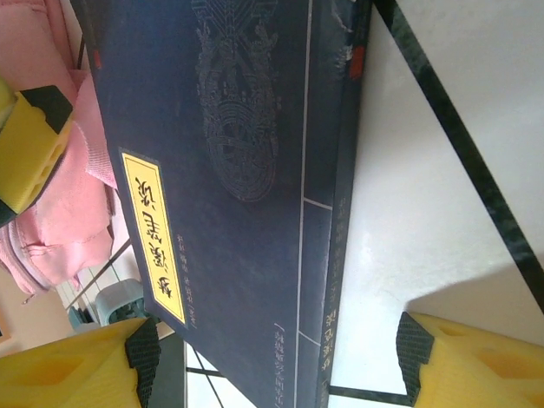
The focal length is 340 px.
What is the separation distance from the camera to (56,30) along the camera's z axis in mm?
197

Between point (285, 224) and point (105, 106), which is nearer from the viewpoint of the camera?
point (285, 224)

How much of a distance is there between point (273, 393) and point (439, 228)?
104 millimetres

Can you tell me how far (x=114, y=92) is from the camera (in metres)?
0.146

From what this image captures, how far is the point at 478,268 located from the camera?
0.244ft

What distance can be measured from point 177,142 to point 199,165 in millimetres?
14

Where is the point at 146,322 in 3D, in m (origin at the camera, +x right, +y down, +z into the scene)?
(-0.032, 0.030, 0.086)

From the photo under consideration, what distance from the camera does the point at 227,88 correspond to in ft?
0.320

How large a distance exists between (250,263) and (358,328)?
4.2cm

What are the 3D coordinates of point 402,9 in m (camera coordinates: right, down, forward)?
(0.026, -0.039, 0.068)

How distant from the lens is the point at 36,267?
9.49 inches

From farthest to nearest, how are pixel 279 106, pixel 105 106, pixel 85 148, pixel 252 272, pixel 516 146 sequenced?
1. pixel 85 148
2. pixel 105 106
3. pixel 252 272
4. pixel 279 106
5. pixel 516 146

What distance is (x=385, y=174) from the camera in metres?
0.083

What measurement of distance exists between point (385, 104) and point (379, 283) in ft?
0.158

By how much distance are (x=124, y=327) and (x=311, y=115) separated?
0.068 metres

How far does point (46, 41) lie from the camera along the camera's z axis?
18.8cm

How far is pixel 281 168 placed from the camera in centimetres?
9.4

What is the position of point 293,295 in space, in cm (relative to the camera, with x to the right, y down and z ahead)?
(0.7, 2.9, 11.0)

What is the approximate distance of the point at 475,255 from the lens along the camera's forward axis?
0.243ft

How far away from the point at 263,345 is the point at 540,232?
102 millimetres

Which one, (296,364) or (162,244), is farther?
(162,244)

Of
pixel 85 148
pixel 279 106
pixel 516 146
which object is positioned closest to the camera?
pixel 516 146

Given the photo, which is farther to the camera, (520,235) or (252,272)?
(252,272)
